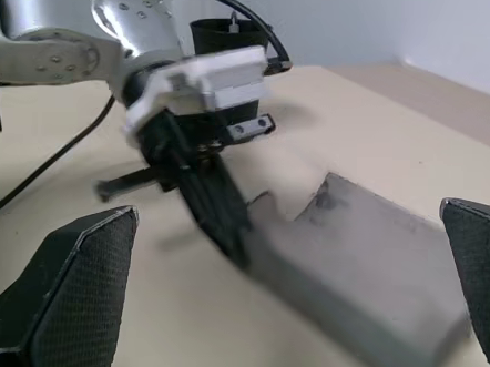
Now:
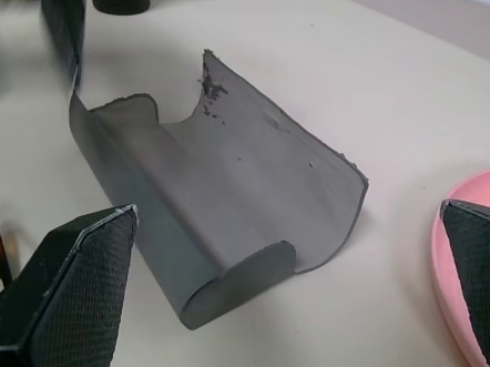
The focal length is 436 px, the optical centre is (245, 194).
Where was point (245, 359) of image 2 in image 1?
out of view
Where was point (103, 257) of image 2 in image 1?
on the gripper
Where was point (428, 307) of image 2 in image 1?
out of view
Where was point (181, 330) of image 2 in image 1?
out of view
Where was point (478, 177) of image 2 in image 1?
out of view
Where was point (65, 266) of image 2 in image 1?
on the gripper
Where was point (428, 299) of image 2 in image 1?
out of view
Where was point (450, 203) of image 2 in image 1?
on the gripper
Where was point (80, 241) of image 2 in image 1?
on the gripper
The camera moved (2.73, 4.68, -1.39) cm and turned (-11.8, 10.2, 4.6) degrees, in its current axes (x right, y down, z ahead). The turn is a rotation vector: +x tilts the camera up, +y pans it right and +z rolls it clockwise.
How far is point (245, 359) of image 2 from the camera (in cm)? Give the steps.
Same point in image 1: out of view, so can't triangulate
Depth by eye ≈ 18.5 cm
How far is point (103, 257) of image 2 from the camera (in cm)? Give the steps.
Same point in image 1: it moves with the camera, so can't triangulate
Depth by eye ≈ 8.2 cm
